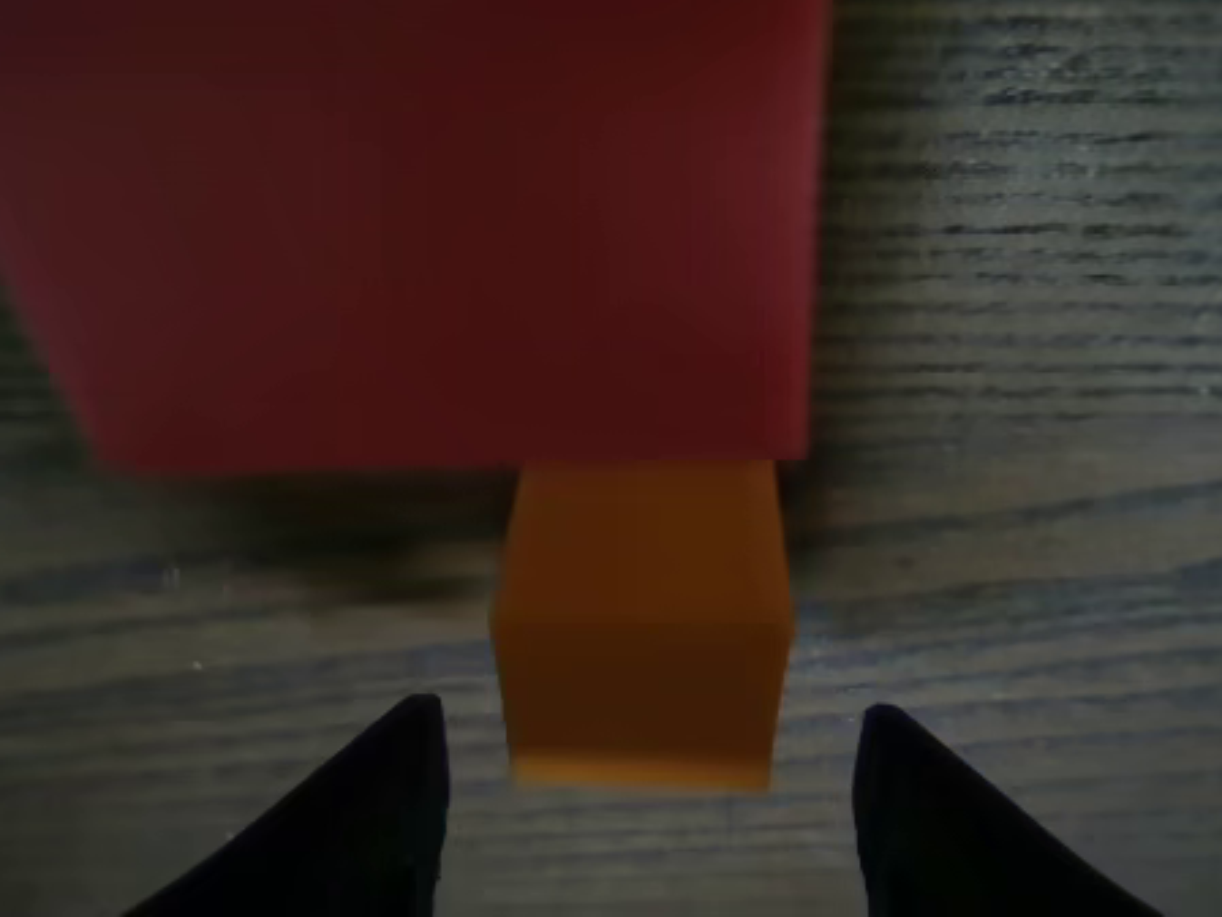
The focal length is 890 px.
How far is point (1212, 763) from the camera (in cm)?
12.5
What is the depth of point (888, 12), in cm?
7.0
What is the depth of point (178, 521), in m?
0.104
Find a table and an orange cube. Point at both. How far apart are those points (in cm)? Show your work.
Table: at (1149, 346), depth ≈ 8.6 cm
Orange cube: at (638, 616), depth ≈ 7.2 cm
Gap in the image plane ≈ 5.6 cm
Depth gap = 8.6 − 7.2 = 1.4 cm
Distance = √(gap in the image plane² + depth gap²) = √(5.6² + 1.4²) = 5.8 cm
